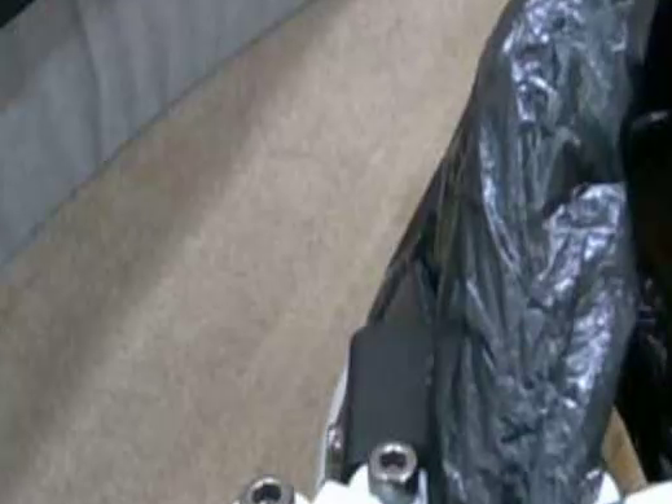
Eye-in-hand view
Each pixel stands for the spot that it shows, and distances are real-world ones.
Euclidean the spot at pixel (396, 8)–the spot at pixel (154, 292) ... 15.7 inches
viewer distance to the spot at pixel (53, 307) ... 20.2 inches
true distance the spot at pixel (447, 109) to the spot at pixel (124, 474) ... 16.7 inches
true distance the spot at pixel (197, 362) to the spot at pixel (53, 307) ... 4.7 inches
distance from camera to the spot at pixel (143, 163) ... 23.4 inches
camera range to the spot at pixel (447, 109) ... 26.8 inches
